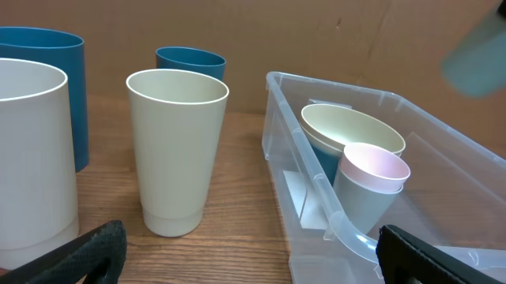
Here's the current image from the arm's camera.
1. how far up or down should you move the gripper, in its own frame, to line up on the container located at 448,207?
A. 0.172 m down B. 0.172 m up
A
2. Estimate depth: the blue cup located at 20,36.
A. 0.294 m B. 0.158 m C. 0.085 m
A
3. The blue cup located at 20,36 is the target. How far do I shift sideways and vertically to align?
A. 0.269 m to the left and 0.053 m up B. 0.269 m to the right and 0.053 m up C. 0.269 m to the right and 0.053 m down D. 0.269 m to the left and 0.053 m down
A
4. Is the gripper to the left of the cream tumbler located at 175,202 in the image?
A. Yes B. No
B
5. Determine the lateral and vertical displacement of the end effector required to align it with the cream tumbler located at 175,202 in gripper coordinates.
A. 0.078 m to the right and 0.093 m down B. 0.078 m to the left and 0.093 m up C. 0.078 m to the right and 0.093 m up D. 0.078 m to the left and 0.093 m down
D
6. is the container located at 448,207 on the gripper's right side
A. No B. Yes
B
